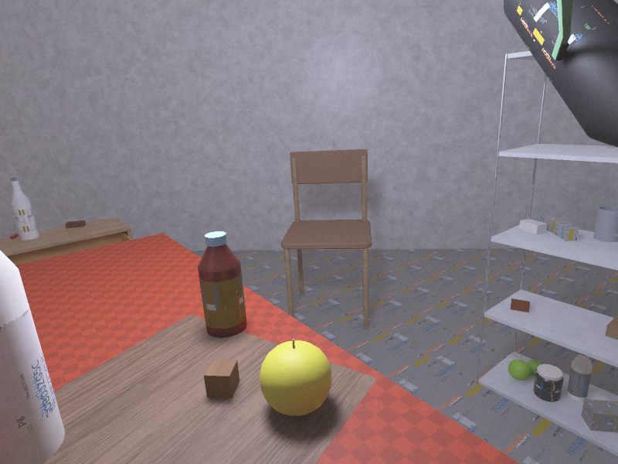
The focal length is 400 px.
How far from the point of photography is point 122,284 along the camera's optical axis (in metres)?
0.793

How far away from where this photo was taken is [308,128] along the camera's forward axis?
2.897 metres

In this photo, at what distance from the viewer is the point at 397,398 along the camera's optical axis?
0.449 metres

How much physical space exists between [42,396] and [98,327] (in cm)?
26.3

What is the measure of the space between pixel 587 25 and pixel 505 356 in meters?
1.633

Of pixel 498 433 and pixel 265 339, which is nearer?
pixel 265 339

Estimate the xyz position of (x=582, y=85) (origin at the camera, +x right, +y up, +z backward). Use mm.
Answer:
(276, 147, -402)

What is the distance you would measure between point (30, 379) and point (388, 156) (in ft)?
8.986

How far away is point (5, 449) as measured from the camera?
1.193 ft

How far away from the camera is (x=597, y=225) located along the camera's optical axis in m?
1.324

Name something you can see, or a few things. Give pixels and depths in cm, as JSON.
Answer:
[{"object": "cube", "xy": [222, 378], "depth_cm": 45.5}, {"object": "bottle", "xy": [222, 288], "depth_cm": 56.5}]

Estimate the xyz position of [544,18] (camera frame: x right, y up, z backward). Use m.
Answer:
(0.268, 0.243, -0.455)

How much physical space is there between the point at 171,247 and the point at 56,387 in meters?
0.531

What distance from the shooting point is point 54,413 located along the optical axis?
403mm

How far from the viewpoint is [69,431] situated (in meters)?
0.426

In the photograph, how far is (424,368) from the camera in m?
1.691

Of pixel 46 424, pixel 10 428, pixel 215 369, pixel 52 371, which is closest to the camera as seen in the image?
pixel 10 428

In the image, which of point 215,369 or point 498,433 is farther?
point 498,433
